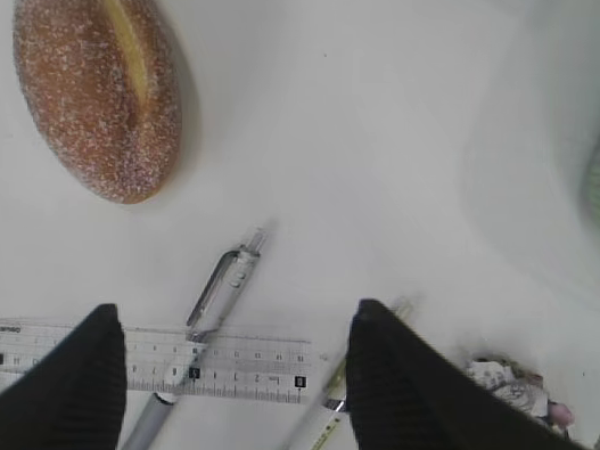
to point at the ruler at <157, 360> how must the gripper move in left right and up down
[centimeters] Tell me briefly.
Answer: 3.4 centimeters left and 11.0 centimeters down in the tool frame.
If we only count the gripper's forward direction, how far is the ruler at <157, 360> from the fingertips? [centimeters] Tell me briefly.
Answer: 11.6 centimeters more.
